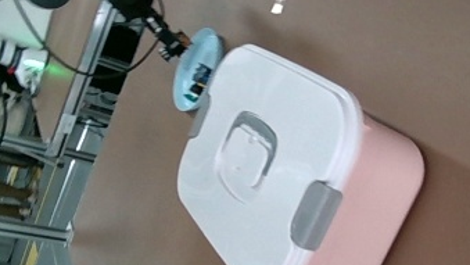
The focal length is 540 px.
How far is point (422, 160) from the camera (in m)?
0.620
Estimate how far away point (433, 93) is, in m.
0.636
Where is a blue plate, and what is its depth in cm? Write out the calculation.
Location: (196, 67)
Opposite edges: (176, 108), (214, 32)
Size in pixels = sqrt((214 - 176)^2 + (108 - 32)^2) = 85 px
Physical size ≈ 18.0 cm
Distance = focal length * physical size / size in pixels = 540 * 18.0 / 85 = 114.4 cm
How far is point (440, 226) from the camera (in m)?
0.585
